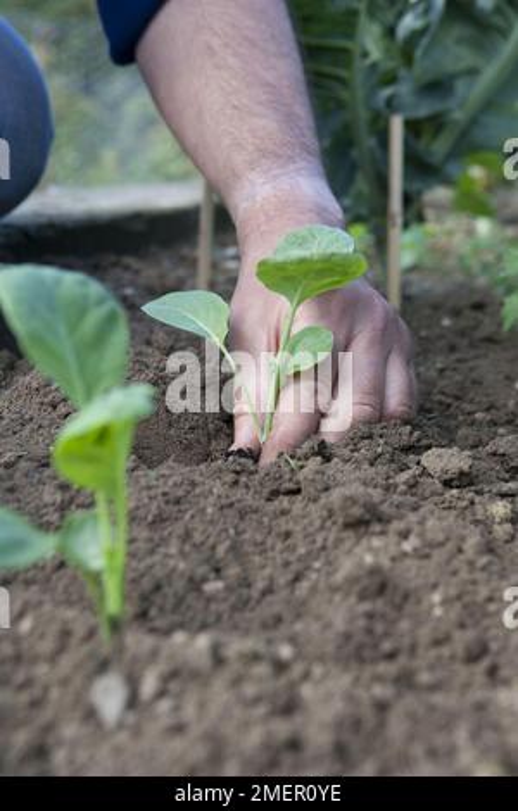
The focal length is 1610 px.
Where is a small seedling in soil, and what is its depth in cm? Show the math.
Position in the image: (289, 280)
Opposite edges: (220, 349), (353, 247)
Size in pixels = √((353 − 220)² + (349 − 247)²) = 168 px
Real size ≈ 9.9 cm
Distance = focal length × real size ÷ size in pixels = 1610 × 9.9 ÷ 168 = 94.9 cm
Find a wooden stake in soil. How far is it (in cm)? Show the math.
Position in the image: (394, 207)
Opposite edges: (394, 306), (396, 114)
Size in pixels = √((396 − 394)² + (306 − 114)²) = 192 px
Real size ≈ 17.1 cm
Distance = focal length × real size ÷ size in pixels = 1610 × 17.1 ÷ 192 = 143.4 cm
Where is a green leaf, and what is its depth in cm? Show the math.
Position in the image: (311, 263)
Opposite edges: (259, 278), (360, 254)
Size in pixels = √((360 − 259)² + (278 − 254)²) = 104 px
Real size ≈ 6.0 cm
Distance = focal length × real size ÷ size in pixels = 1610 × 6.0 ÷ 104 = 92.9 cm
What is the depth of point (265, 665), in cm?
74.9
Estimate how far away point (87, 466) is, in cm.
74.9
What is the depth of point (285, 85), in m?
1.191
